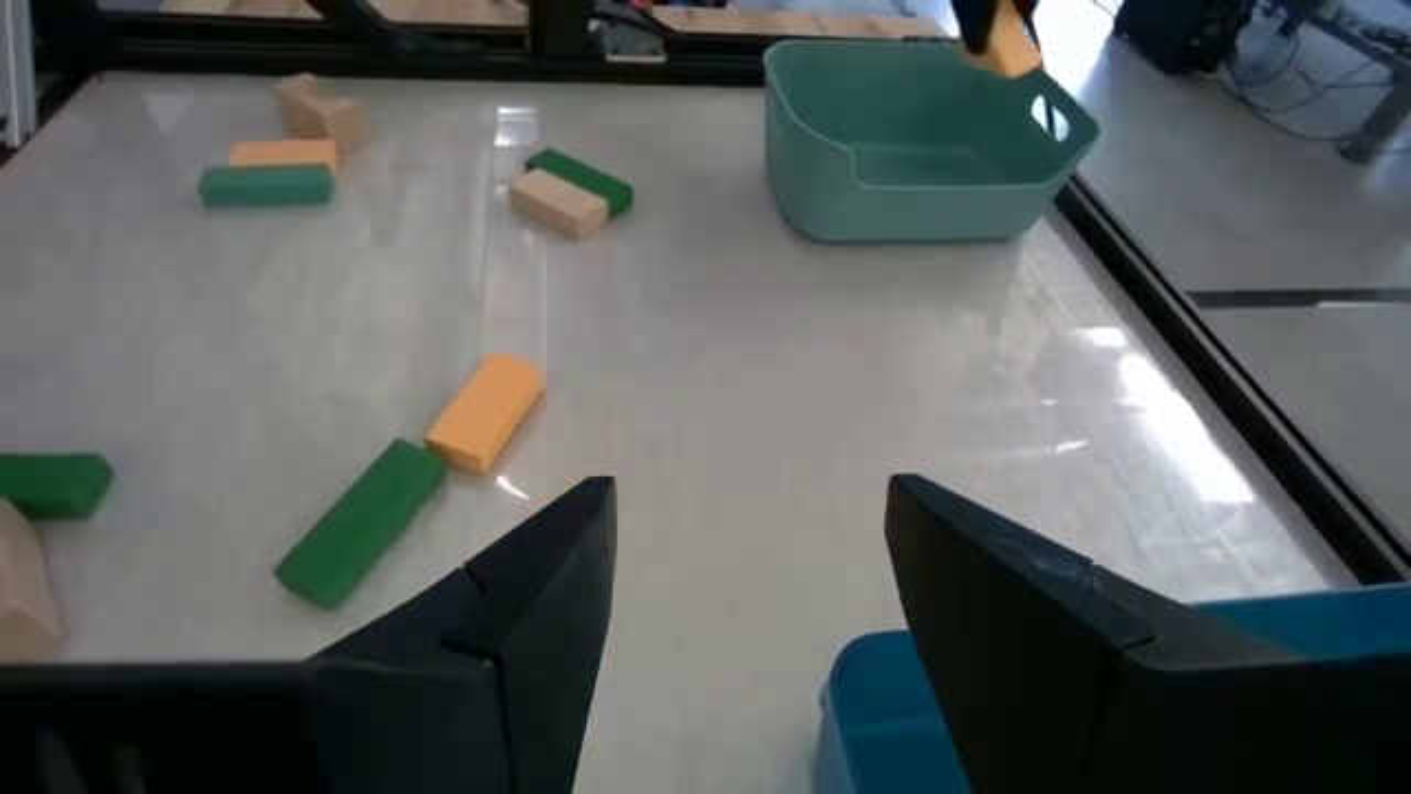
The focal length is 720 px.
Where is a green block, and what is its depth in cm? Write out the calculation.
Pixel: (331, 561)
Edges: (298, 595), (430, 452)
Size in pixels = sqrt((430 - 298)^2 + (595 - 452)^2) = 195 px
True size: about 7.5 cm
Distance from the camera = focal length * true size / size in pixels = 720 * 7.5 / 195 = 27.7 cm
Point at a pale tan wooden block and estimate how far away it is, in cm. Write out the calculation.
Pixel: (552, 199)
Edges: (514, 182), (602, 224)
Size in pixels = sqrt((602 - 514)^2 + (224 - 182)^2) = 98 px
True size: about 6.5 cm
Distance from the camera = focal length * true size / size in pixels = 720 * 6.5 / 98 = 47.8 cm
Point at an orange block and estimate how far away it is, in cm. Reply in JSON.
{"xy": [468, 437], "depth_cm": 32.2}
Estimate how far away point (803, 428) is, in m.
0.361
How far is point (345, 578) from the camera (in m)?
0.277
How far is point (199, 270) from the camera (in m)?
0.402
